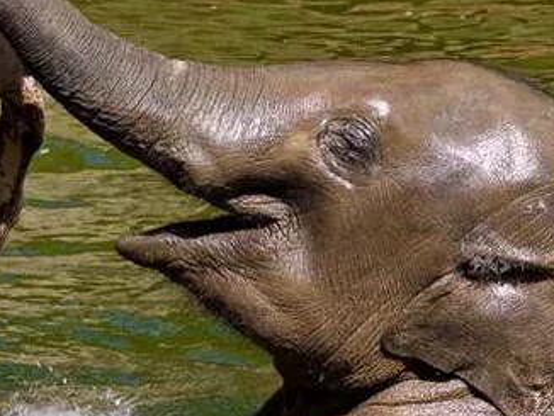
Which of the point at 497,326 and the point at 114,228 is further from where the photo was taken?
the point at 114,228

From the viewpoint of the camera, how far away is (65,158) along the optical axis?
21.2 m

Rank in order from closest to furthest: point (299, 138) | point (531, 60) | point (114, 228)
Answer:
point (299, 138) < point (114, 228) < point (531, 60)

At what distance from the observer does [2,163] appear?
1300 cm

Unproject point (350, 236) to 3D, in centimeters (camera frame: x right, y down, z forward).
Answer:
(19, 7, 1293)

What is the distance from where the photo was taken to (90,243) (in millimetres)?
18920

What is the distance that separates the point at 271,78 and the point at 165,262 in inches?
20.9

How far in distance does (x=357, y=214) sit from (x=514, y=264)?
0.41 metres

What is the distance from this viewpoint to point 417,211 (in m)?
12.9

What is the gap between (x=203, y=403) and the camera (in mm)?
15884

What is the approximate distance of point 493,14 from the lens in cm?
2631

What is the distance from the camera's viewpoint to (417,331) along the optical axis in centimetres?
1313

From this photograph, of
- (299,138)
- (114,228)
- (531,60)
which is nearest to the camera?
(299,138)

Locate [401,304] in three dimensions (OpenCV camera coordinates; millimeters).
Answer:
(318, 247, 13100)

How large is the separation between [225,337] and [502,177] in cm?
462

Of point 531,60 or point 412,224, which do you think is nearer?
point 412,224

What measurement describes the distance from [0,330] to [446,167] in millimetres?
4387

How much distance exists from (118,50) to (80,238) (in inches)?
276

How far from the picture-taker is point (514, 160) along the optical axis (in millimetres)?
12824

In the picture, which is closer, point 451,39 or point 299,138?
point 299,138

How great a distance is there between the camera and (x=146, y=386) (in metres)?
16.1

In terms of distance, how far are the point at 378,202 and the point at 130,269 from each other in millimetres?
5758

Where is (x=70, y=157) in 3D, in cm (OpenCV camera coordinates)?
(-85, -21, 2124)
